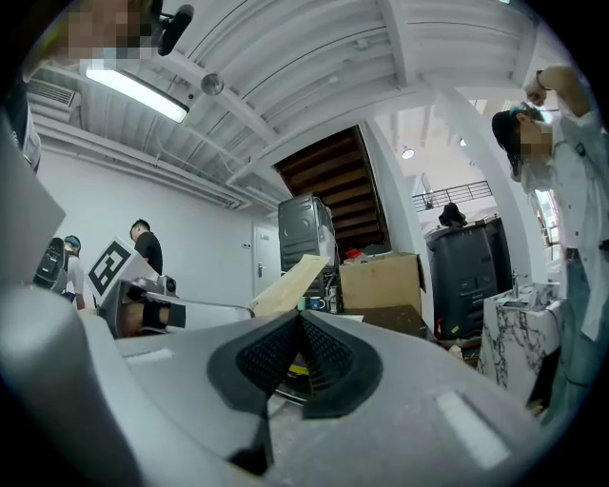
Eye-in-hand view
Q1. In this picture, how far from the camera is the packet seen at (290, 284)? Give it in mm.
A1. Depth: 175 mm.

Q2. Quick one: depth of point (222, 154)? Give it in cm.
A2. 176.5 cm.

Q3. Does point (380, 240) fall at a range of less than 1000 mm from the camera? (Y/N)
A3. N

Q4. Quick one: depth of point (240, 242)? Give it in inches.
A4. About 111.7 in from the camera.

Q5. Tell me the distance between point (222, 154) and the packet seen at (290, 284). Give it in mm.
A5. Roughly 2376 mm.

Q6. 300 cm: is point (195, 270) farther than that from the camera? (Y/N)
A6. N

